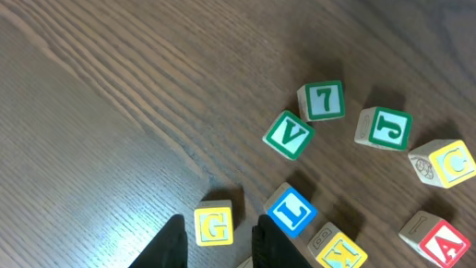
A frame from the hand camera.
Looking down the gripper's axis, how far ahead of the tips is the yellow block at x=451, y=159? Use centimeters. Digits only.
13

What's the straight-line gap from fingertip to the yellow-faced cube at x=213, y=221? Use centimeters. Digits only.
15

Which way should the end effector shift to line up with the yellow block at x=451, y=159, left or right?
right

